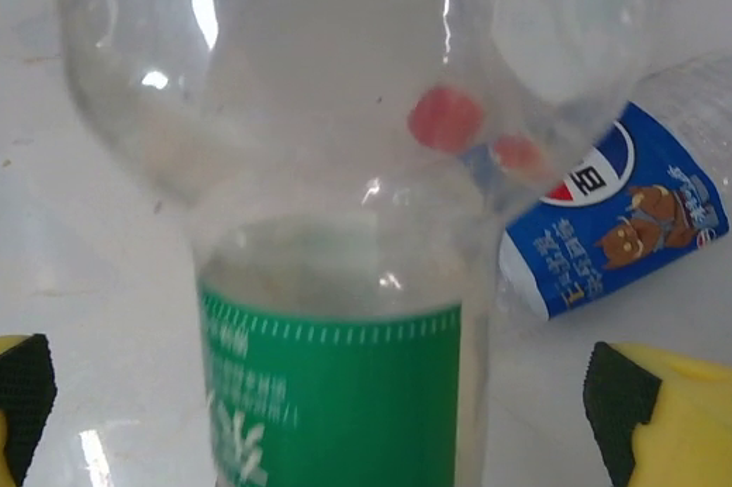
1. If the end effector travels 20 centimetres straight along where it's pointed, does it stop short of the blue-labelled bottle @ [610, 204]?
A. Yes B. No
B. No
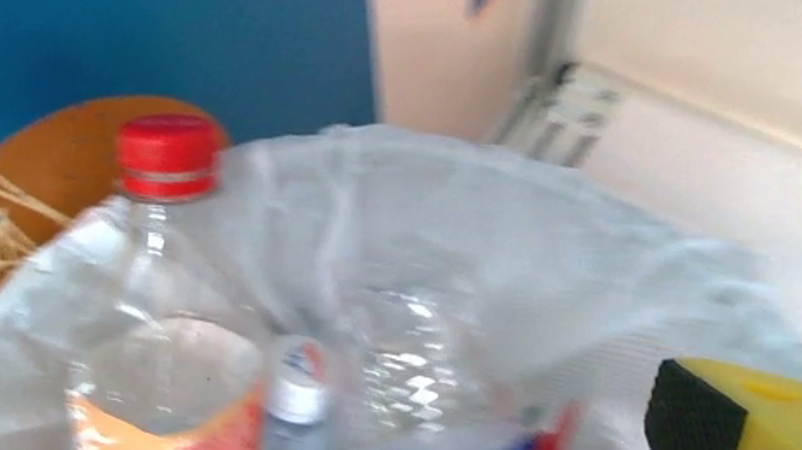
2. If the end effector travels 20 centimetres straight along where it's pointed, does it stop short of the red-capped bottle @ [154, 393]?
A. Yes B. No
B. No
